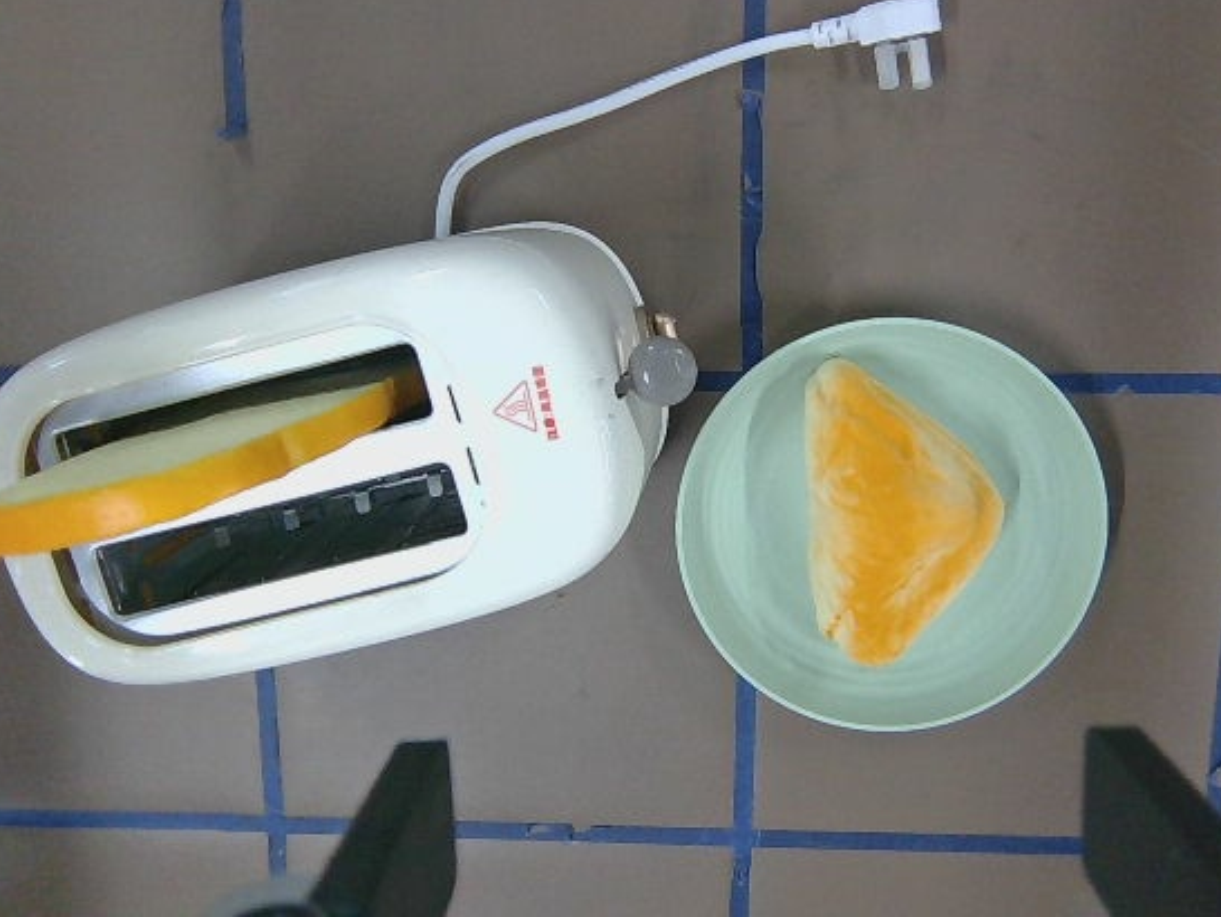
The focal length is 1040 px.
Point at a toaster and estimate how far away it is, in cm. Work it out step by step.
Pixel: (497, 490)
Endpoints: (287, 273), (382, 638)
Apparent span = sqrt((382 - 287)^2 + (638 - 273)^2) = 377 px
Physical span ≈ 12.9 cm
Depth = focal length * physical span / apparent span = 1040 * 12.9 / 377 = 35.6 cm
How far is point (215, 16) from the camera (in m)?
0.482
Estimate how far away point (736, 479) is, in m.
0.499
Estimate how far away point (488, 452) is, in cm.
34.5
